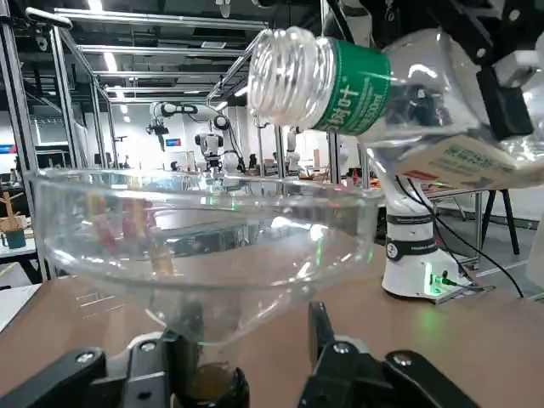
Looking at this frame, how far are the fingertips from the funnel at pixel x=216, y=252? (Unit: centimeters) roughly 7.0 cm
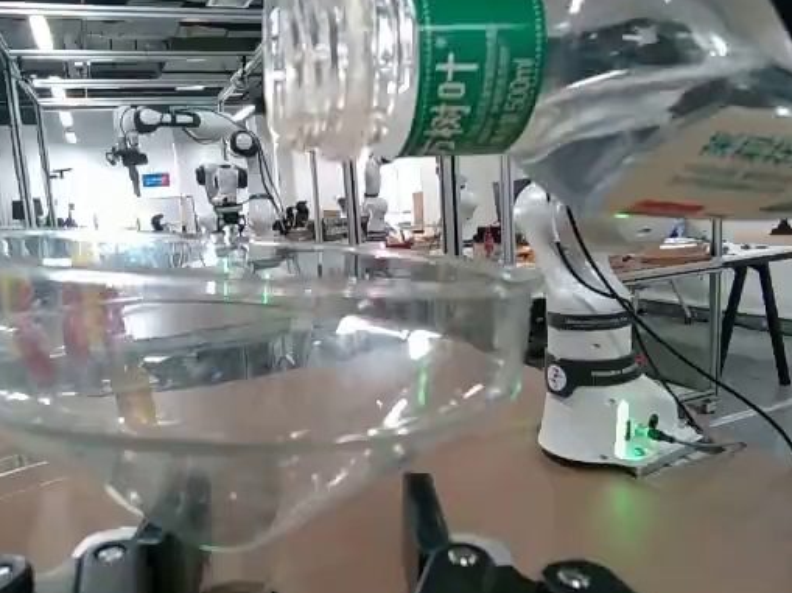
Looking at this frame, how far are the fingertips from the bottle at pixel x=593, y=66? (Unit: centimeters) roughly 16.8 cm
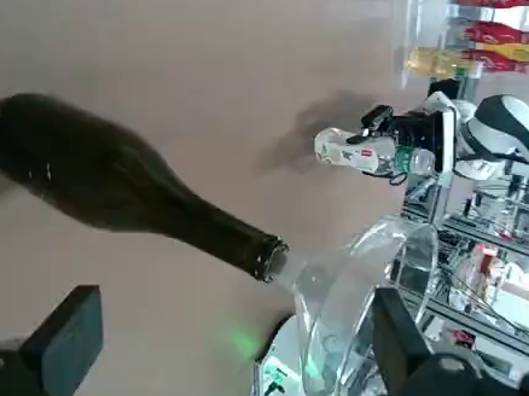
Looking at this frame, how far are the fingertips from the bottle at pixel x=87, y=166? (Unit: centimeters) roughly 24.1 cm
